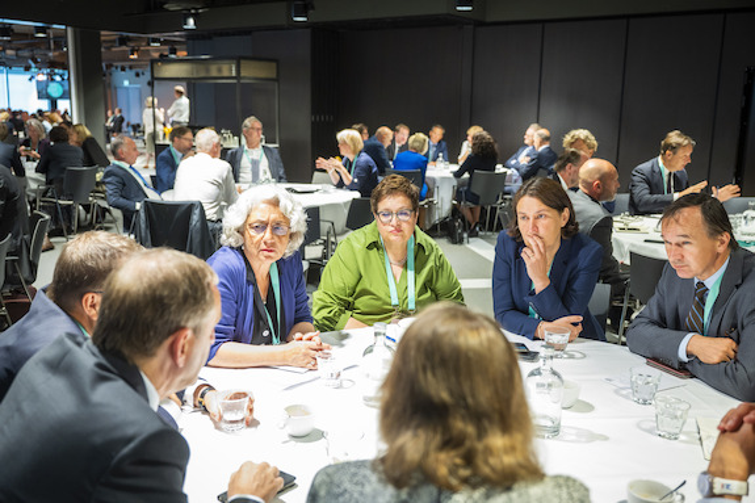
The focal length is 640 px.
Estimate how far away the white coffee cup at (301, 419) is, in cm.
175.3
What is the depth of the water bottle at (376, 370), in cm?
216.2
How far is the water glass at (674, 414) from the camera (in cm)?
181.8
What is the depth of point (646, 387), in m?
2.051
